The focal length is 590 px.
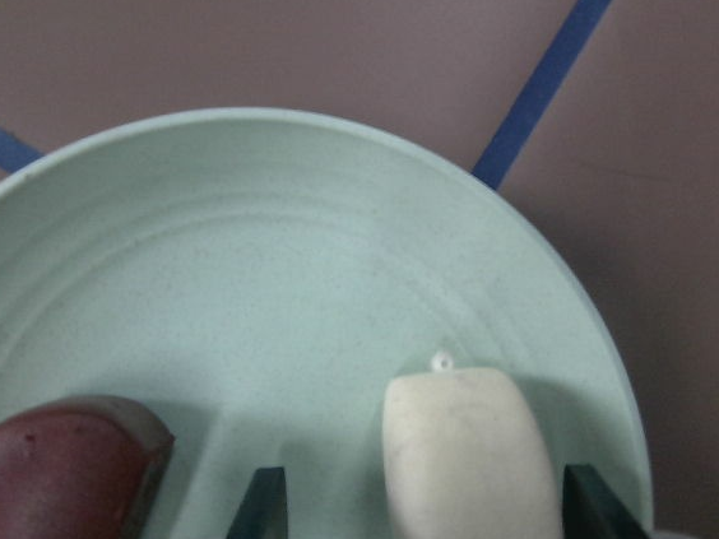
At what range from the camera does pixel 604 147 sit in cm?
18.6

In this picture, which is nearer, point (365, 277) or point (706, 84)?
point (365, 277)

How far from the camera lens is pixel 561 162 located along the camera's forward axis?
18.4 centimetres

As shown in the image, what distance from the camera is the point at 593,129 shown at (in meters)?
0.186

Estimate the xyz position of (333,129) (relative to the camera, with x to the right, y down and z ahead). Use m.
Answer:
(-0.007, -0.036, 0.151)

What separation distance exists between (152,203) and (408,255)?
0.072m

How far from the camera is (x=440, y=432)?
132mm

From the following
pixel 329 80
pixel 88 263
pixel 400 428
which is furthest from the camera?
pixel 329 80

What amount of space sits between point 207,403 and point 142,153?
0.068 meters

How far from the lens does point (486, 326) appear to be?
168mm

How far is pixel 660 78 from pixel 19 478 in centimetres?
21.0

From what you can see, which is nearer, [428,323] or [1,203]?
[1,203]

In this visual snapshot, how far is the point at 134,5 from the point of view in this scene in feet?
0.590

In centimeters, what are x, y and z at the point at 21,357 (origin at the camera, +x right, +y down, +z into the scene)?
(-8.9, 2.3, 15.8)

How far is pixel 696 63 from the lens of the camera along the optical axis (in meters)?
0.192

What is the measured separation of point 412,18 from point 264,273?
0.093 meters

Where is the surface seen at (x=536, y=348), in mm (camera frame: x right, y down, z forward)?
(49, 22, 162)

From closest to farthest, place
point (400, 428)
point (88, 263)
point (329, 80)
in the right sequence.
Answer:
point (400, 428), point (88, 263), point (329, 80)

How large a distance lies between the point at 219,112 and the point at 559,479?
0.434 ft

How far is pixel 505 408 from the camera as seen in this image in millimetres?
136

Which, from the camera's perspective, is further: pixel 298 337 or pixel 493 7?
pixel 493 7

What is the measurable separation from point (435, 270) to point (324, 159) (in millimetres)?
44

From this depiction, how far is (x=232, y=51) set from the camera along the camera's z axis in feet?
0.591
